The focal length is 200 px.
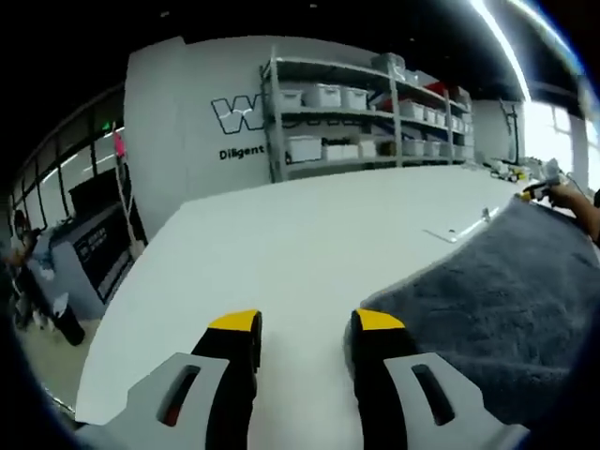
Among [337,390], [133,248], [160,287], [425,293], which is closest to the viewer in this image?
[337,390]

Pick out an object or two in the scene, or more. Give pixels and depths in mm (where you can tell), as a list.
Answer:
- white table [300, 244]: 261 mm
- person [32, 273]
- dark grey towel [498, 300]

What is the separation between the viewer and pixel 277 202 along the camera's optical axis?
465mm

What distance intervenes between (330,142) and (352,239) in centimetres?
253.6

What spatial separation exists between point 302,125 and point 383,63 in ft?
5.021

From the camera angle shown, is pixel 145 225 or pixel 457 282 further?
pixel 145 225

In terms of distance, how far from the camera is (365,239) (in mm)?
254

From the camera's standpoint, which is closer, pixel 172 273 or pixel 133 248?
pixel 172 273

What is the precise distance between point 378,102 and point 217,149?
243.2 centimetres

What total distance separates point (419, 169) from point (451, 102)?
3276 mm

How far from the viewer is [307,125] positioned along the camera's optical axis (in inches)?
91.43

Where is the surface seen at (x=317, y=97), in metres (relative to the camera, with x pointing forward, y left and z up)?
(1.650, -0.136, 1.236)

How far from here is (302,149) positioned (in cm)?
202.5

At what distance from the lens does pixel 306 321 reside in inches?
5.52

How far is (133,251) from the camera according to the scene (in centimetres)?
156.5

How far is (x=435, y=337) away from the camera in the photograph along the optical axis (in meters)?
0.095

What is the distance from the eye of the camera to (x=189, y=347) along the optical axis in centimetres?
11.4

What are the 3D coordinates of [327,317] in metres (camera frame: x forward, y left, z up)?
(0.141, -0.019, -0.072)
